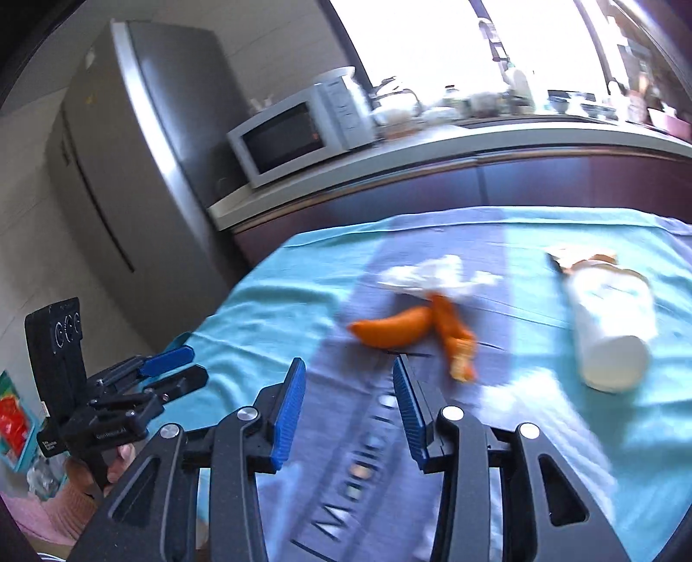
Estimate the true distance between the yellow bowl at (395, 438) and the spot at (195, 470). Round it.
I don't see the yellow bowl anywhere in the frame.
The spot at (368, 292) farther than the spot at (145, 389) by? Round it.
Around 6 inches, I think.
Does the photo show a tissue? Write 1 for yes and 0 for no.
1
